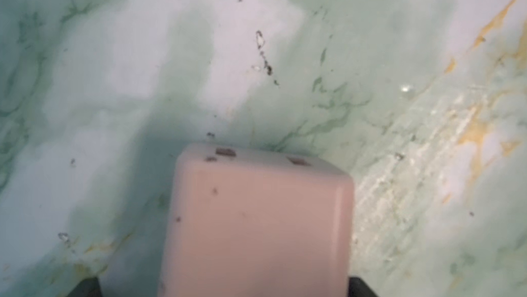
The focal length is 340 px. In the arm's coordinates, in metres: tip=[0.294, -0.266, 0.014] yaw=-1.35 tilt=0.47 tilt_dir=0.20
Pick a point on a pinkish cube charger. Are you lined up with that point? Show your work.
Pinkish cube charger: at (254, 266)
Going straight down, the gripper lands at: (214, 296)
Offset right in the image ≈ 0.008 m
Offset up in the image ≈ 0.019 m
Image right, in the arm's axes = (cos(yaw), sin(yaw)) = (cos(-1.35), sin(-1.35)) = (0.219, -0.976)
Image up, in the arm's axes = (-sin(yaw), cos(yaw)) = (0.976, 0.219)
Move = offset right * image right + offset up * image up = 0.008 * (0.219, -0.976) + 0.019 * (0.976, 0.219) = (0.020, -0.004) m
Goal = tip + move = (0.294, -0.266) + (0.020, -0.004) = (0.314, -0.270) m
Distance to move = sqrt(0.020^2 + (-0.004)^2) = 0.02040 m
Lined up (within 0.02 m)? 0.02040 >= 0.02, so no
